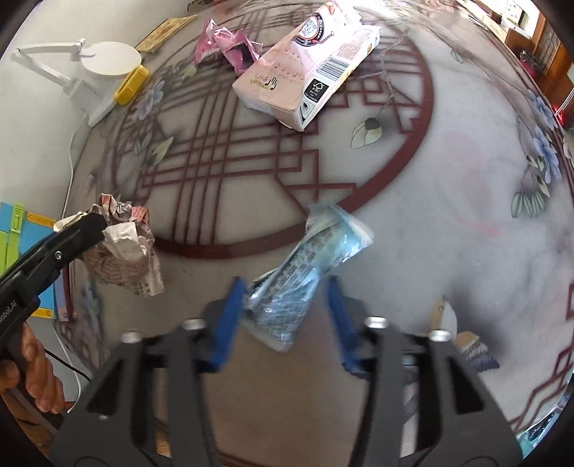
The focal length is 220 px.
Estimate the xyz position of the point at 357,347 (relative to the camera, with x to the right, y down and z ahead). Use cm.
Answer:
(2.5, 4.3, 6.6)

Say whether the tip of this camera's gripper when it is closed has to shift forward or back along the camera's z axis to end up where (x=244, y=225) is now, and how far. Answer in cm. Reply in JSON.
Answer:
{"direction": "forward", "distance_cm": 2.9}

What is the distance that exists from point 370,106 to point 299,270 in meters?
0.141

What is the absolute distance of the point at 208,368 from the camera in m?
0.062

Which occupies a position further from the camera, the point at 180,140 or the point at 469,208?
the point at 180,140

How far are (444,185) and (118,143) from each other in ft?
1.314

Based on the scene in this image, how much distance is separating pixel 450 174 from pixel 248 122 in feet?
0.559

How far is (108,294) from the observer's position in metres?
0.188

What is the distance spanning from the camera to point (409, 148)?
137mm

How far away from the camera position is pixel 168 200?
7.30 inches

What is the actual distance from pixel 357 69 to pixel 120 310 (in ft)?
1.138

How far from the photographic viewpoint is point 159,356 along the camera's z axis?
61 mm

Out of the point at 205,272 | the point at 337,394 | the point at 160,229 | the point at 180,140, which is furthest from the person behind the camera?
the point at 180,140

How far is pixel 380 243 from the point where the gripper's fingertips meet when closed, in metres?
0.064

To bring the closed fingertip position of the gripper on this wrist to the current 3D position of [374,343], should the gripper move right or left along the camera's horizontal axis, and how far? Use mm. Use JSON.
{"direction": "right", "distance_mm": 31}

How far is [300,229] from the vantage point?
0.479 feet

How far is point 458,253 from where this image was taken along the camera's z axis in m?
0.113

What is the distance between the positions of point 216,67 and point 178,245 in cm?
22.5

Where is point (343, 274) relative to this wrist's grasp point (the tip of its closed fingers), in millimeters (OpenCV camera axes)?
(35, -6, 3)

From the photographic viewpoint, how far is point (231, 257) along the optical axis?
15.5 cm

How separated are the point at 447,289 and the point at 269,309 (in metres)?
0.114

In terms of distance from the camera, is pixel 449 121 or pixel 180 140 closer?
pixel 449 121

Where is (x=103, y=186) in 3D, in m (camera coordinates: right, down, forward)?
(-0.262, -0.056, 0.236)

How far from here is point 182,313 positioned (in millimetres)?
157

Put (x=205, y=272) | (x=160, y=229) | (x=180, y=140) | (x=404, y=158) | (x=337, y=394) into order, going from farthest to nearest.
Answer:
(x=180, y=140)
(x=160, y=229)
(x=205, y=272)
(x=404, y=158)
(x=337, y=394)

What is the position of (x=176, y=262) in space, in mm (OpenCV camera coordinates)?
(-91, 31, 168)

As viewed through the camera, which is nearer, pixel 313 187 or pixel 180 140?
pixel 313 187
